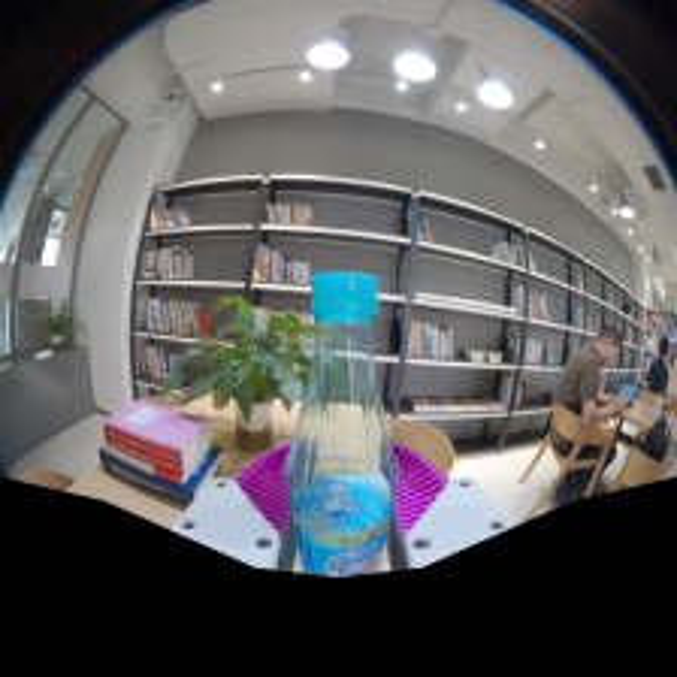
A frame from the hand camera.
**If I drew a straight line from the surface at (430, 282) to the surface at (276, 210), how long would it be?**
1.33 m

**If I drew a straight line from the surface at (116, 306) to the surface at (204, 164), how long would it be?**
1.53 m

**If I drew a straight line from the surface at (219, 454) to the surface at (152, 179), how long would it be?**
2.36 m

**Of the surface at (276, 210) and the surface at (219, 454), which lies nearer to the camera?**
the surface at (219, 454)

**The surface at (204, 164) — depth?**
1.85 m

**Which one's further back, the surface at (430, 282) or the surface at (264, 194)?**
the surface at (430, 282)

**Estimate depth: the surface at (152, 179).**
1.50 m

